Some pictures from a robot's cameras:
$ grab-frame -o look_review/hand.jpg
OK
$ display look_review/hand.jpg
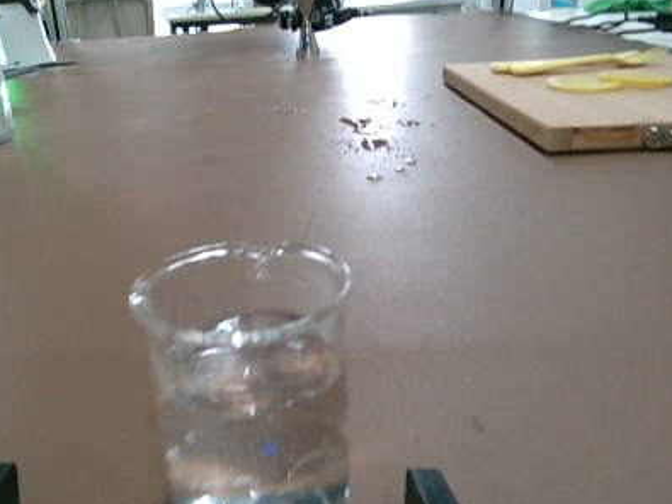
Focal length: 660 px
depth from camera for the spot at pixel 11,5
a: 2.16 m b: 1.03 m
b
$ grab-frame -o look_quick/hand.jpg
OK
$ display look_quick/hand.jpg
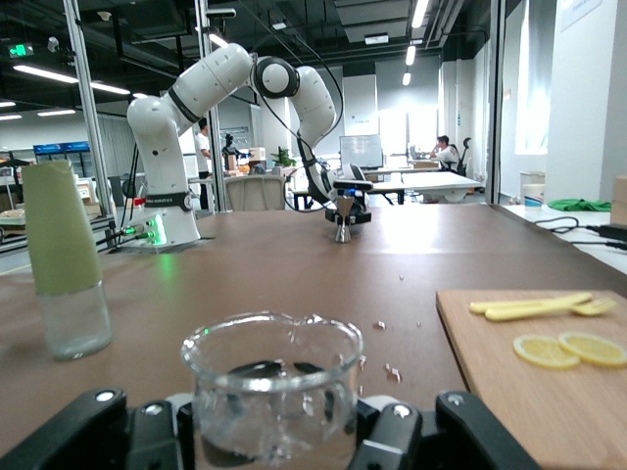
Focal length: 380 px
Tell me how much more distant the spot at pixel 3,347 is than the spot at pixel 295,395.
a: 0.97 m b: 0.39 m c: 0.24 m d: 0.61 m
b
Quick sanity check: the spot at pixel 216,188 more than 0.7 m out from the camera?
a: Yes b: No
a
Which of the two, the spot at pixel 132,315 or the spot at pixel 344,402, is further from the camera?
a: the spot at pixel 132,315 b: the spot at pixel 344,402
a
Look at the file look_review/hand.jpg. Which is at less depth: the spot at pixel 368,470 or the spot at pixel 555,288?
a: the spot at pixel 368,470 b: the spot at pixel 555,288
a
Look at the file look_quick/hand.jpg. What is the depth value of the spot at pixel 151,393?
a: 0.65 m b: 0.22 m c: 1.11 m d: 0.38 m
d
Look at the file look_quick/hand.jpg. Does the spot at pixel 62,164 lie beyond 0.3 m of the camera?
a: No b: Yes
b
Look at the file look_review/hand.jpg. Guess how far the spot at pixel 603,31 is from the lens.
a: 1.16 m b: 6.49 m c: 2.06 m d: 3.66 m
a
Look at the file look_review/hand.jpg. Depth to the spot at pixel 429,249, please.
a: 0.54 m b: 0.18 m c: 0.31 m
c
